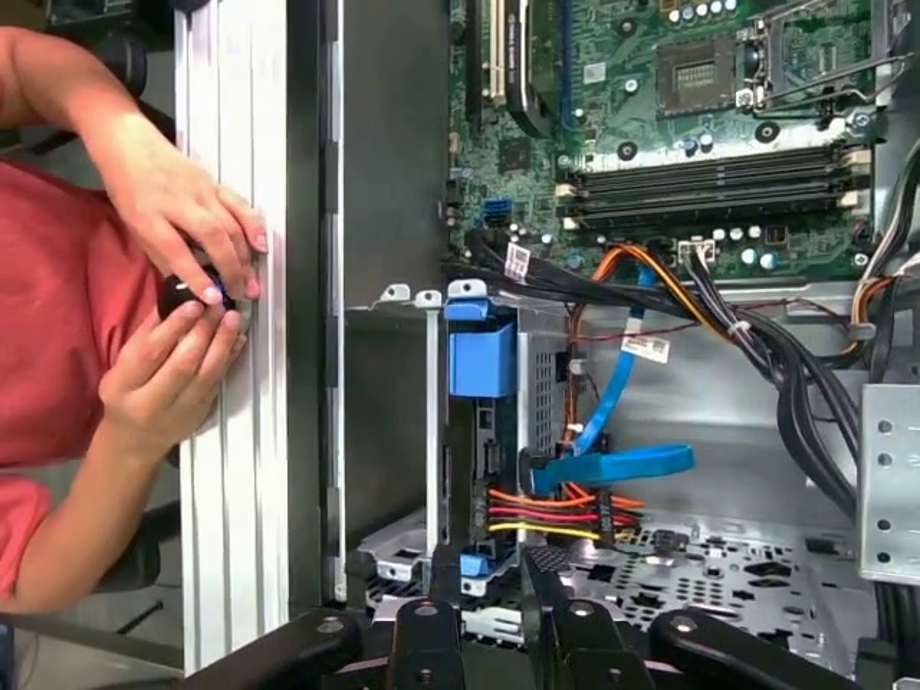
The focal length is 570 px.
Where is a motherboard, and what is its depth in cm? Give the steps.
Location: (707, 128)
Edge pixels: (449, 140), (873, 140)
Span in pixels = 873 - 449 = 424 px
True span ≈ 24.5 cm
Distance from the camera = focal length × true span / span in pixels = 570 × 24.5 / 424 = 32.9 cm
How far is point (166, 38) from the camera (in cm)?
160.8
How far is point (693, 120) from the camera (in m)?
0.330
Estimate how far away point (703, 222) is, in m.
0.324
